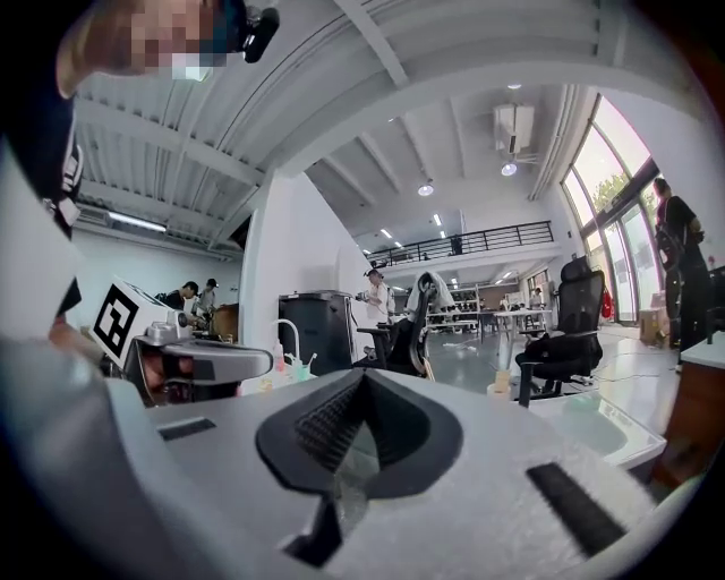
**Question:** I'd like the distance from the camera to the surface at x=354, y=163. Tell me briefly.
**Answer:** The surface at x=354, y=163 is at a depth of 208 inches.

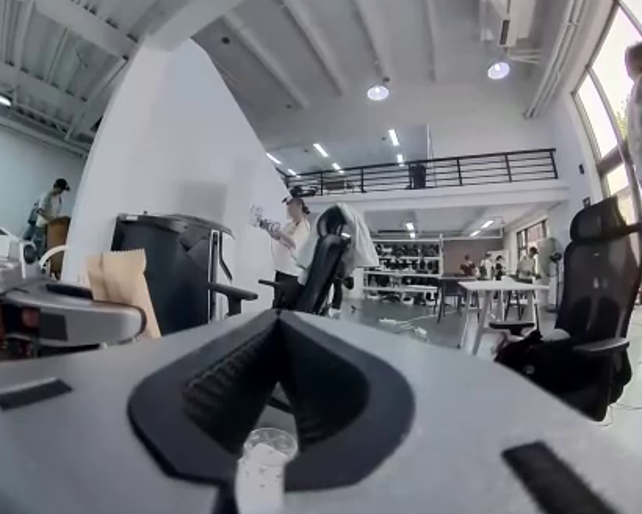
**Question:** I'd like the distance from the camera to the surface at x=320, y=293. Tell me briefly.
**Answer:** The surface at x=320, y=293 is at a depth of 44 inches.

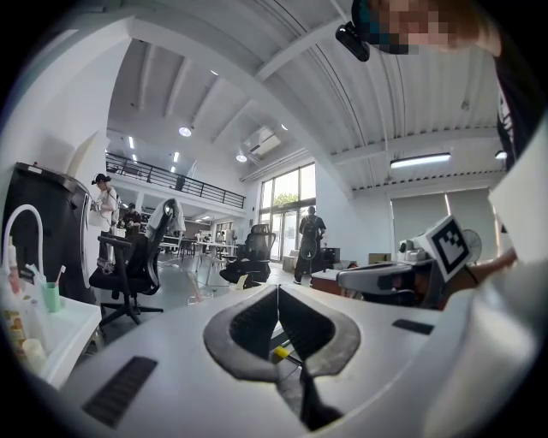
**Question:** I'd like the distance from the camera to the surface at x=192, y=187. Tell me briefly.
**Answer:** The surface at x=192, y=187 is at a depth of 211 inches.

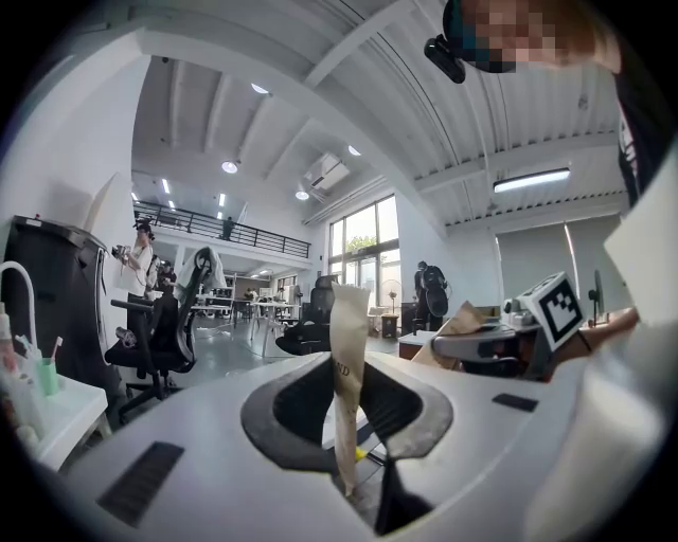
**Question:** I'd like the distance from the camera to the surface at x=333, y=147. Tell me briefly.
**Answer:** The surface at x=333, y=147 is at a depth of 172 inches.

